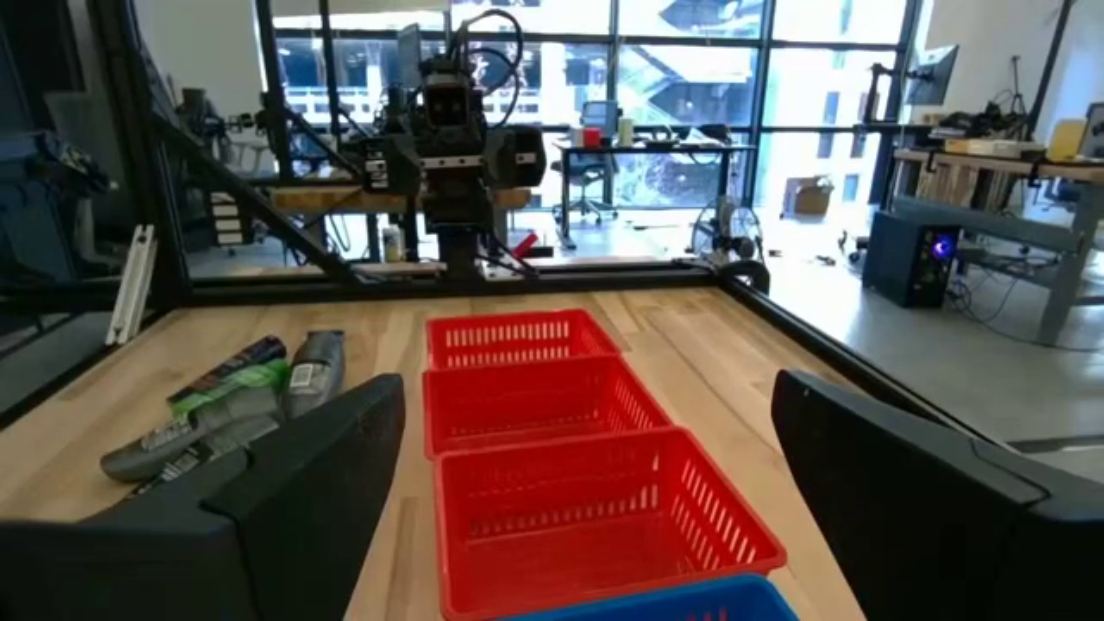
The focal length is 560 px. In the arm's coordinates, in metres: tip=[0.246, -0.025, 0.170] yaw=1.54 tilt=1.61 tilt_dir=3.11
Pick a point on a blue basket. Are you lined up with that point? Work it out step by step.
Blue basket: pixel (742, 597)
Going straight down, the gripper lands: below the picture
Offset right in the picture ≈ 0.067 m
Offset up in the picture ≈ 0.082 m
Picture right, in the arm's axes = (cos(yaw), sin(yaw)) = (cos(1.54), sin(1.54)) = (0.031, 1.000)
Picture up, in the arm's axes = (-sin(yaw), cos(yaw)) = (-1.000, 0.031)
Move = offset right * picture right + offset up * picture up = 0.067 * (0.031, 1.000) + 0.082 * (-1.000, 0.031) = (-0.080, 0.070) m
New position = tip + move = (0.246, -0.025) + (-0.080, 0.070) = (0.166, 0.045) m
Distance to move = sqrt((-0.080)^2 + 0.070^2) = 0.106 m
Lined up (within 0.02 m)? 0.106 >= 0.02, so no
